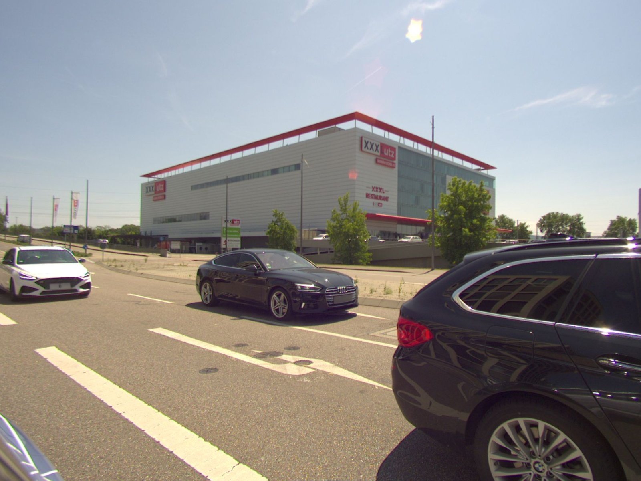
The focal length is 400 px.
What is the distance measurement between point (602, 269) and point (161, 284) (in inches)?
641

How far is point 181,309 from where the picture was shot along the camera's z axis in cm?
953

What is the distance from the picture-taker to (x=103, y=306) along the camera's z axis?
988 centimetres

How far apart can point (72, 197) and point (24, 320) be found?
261ft

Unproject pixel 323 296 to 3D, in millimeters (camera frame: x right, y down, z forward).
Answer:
(57, 1034, 7597)

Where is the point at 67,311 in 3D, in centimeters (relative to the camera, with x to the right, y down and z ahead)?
(-565, 154, 916)

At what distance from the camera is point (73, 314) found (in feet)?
29.1

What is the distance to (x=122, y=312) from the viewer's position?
903 cm

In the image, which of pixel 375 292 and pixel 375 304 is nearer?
pixel 375 304

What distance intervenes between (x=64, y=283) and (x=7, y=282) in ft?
4.74

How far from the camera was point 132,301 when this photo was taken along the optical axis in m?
10.9

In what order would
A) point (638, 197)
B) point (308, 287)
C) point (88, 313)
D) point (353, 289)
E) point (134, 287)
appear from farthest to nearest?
1. point (638, 197)
2. point (134, 287)
3. point (88, 313)
4. point (353, 289)
5. point (308, 287)

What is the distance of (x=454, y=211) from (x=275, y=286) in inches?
1090

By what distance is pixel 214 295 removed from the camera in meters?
9.62

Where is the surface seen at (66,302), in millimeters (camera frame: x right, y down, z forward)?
(-6700, 1583, 10806)

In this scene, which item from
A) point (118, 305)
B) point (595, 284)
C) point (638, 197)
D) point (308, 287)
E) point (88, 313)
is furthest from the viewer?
point (638, 197)

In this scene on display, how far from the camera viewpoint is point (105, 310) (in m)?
9.34

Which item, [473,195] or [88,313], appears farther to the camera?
[473,195]

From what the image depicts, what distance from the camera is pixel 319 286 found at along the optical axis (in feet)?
24.4

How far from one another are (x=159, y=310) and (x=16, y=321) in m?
2.60

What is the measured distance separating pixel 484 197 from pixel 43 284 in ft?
99.0

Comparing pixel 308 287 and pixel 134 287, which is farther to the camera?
pixel 134 287

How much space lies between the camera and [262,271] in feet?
27.9
